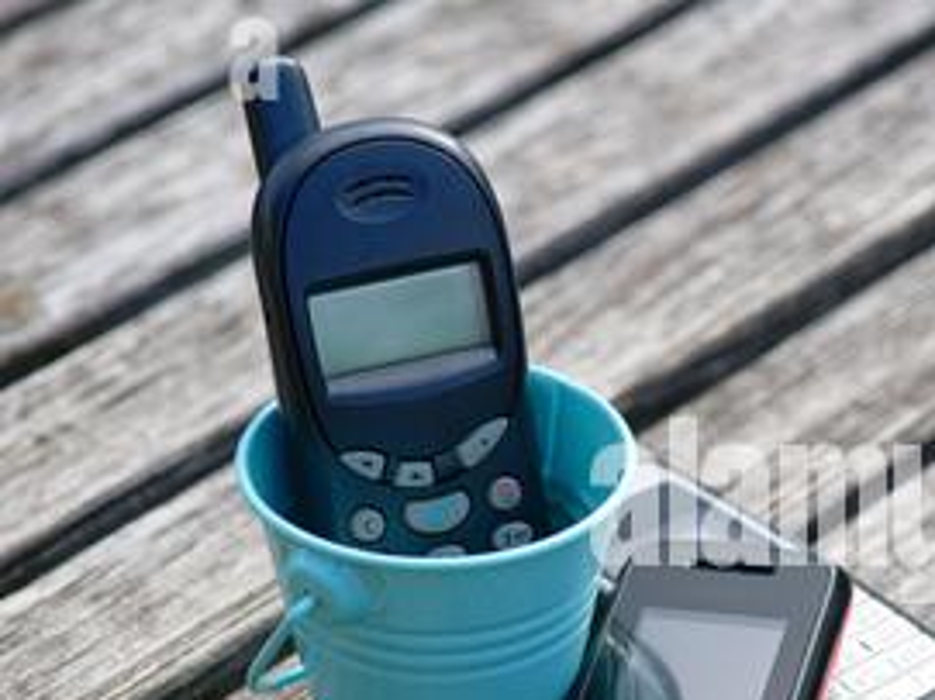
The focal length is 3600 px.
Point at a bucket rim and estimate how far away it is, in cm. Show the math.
Location: (460, 560)
Edges: (250, 508), (633, 484)
Size in the image = √((633 - 250)² + (508 - 484)²) = 384 px
Actual size ≈ 8.4 cm
Depth = focal length × actual size / size in the image = 3600 × 8.4 / 384 = 78.8 cm
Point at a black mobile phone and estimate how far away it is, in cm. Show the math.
Location: (391, 332)
Edges: (291, 60), (457, 553)
Size in the image = √((457 - 291)² + (553 - 60)²) = 520 px
Actual size ≈ 11.5 cm
Depth = focal length × actual size / size in the image = 3600 × 11.5 / 520 = 79.6 cm
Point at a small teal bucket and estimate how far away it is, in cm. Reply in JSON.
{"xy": [443, 625], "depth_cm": 78.9}
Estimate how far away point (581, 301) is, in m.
1.027
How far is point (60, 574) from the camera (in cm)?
92.5
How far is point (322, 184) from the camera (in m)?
0.771
